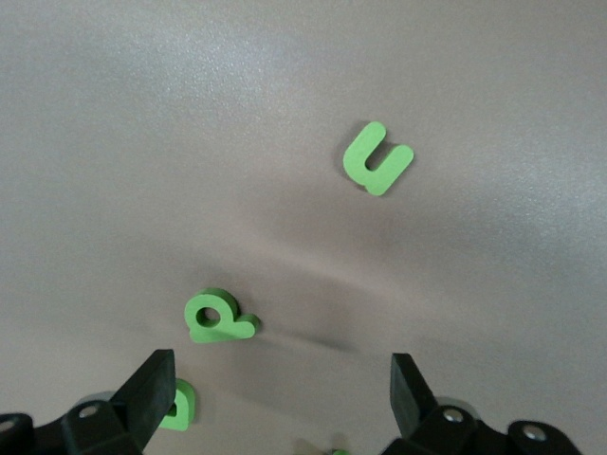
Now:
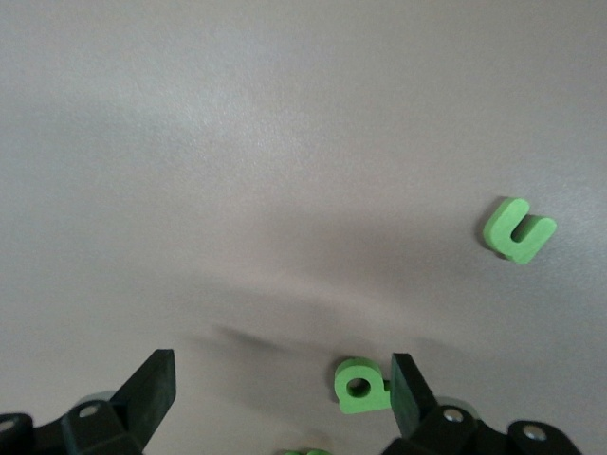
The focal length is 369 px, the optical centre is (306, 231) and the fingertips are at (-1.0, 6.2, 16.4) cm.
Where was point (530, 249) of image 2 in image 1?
[386, 179]
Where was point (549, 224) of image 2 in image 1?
[406, 152]
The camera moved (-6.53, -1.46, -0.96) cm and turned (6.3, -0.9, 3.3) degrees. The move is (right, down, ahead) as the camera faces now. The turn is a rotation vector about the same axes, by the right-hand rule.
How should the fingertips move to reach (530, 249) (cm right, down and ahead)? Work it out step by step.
Match in image 1: (386, 179)
Lens distortion: small
Without the rotation = (386, 179) rotated by (-6.3, 0.9, -3.3) degrees = (389, 215)
Disparity in x = 389 − 530 = -141 px
Pixels from centre = 389 − 306 = 83 px
Depth = (focal length × move right − pixels from centre × move ahead) ÷ disparity = (369 × (-6.53) − 83 × (-0.96)) ÷ (-141) = (-2409.57 − (-79.68)) ÷ (-141) = -2329.89 ÷ (-141) = 16.5 cm
Right of the camera = (x − centre x) × depth ÷ focal length = (530 − 306) × 16.5 ÷ 369 = 10.0 cm
Down from the camera = (y − centre y) × depth ÷ focal length = (249 − 231) × 16.5 ÷ 369 = 0.8 cm
Offset = (right, down, depth) − fingertips = (10.0, 0.8, 16.5) − (-1.0, 6.2, 16.4) = (11.0, -5.4, 0.1) cm
Would the fingertips close on that exact spot? no
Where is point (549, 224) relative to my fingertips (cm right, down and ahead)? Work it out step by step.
Match in image 1: (406, 152)
Lens distortion: small
Without the rotation = (406, 152) rotated by (-6.3, 0.9, -3.3) degrees = (407, 188)
Disparity in x = 407 − 549 = -142 px
Pixels from centre = 407 − 306 = 101 px
Depth = (focal length × move right − pixels from centre × move ahead) ÷ disparity = (369 × (-6.53) − 101 × (-0.96)) ÷ (-142) = (-2409.57 − (-96.96)) ÷ (-142) = -2312.61 ÷ (-142) = 16.3 cm
Right of the camera ≈ 10.9 cm
Down from the camera ≈ -0.3 cm
Offset = (right, down, depth) − fingertips = (10.9, -0.3, 16.3) − (-1.0, 6.2, 16.4) = (11.9, -6.5, -0.1) cm
Would the fingertips close on that exact spot? no
